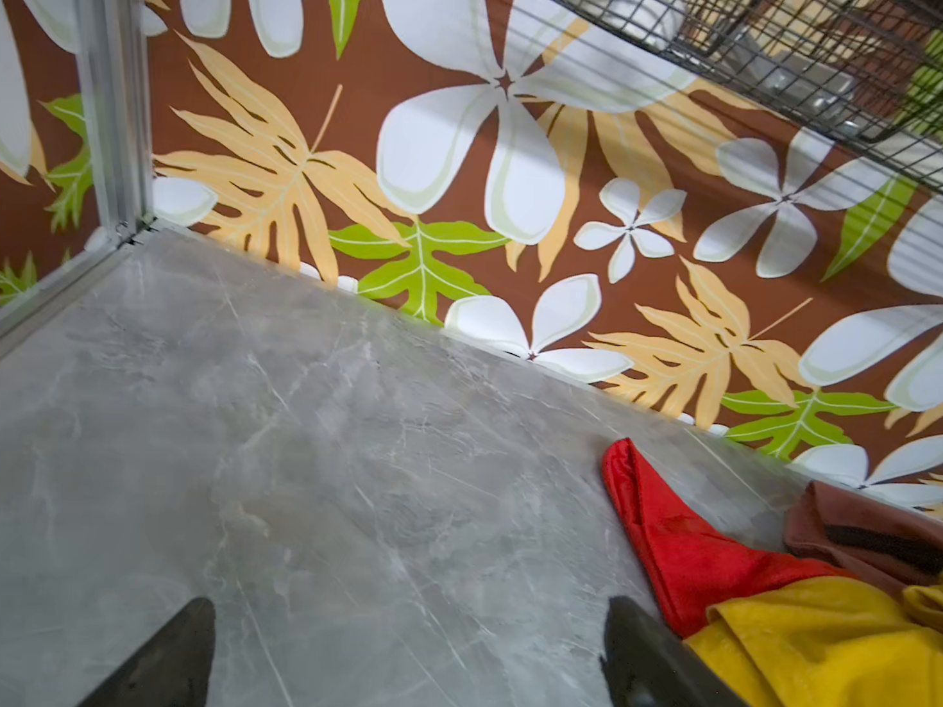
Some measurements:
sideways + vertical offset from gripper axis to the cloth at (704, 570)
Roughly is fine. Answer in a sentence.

It's 23 cm to the right and 18 cm down in the gripper's frame.

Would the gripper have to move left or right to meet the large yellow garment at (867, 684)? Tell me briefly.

The large yellow garment at (867, 684)? right.

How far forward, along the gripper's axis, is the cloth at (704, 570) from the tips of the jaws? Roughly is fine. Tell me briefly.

It's 17 cm.

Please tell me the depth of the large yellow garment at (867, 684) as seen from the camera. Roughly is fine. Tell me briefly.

Estimated at 24 cm.

